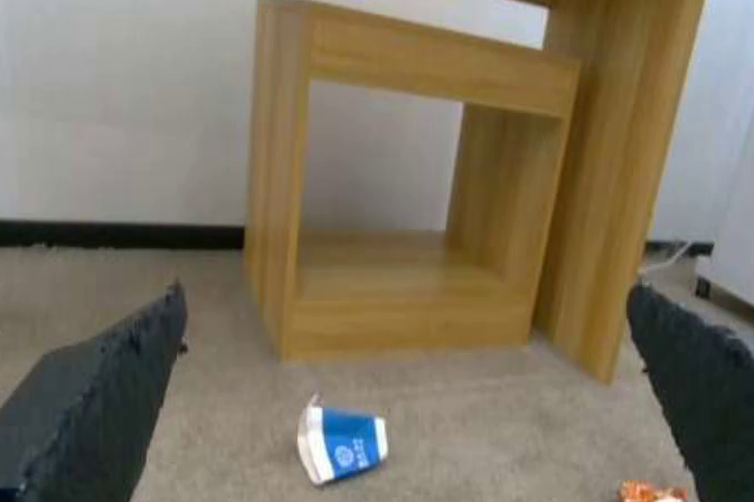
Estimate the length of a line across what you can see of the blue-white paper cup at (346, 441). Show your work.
Actual span ≈ 13.0 cm
Opposite edges: (297, 441), (387, 441)
Apparent span = 387 − 297 = 90 px
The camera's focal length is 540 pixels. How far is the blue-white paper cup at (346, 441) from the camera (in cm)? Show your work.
Depth = focal length × actual span ÷ apparent span = 540 × 13.0 ÷ 90 = 78.0 cm
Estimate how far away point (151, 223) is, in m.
1.30
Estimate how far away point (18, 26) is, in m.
1.09
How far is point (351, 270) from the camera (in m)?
1.16
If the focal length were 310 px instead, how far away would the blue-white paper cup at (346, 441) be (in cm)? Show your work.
Depth = focal length × actual span ÷ apparent span = 310 × 13.0 ÷ 90 = 44.8 cm
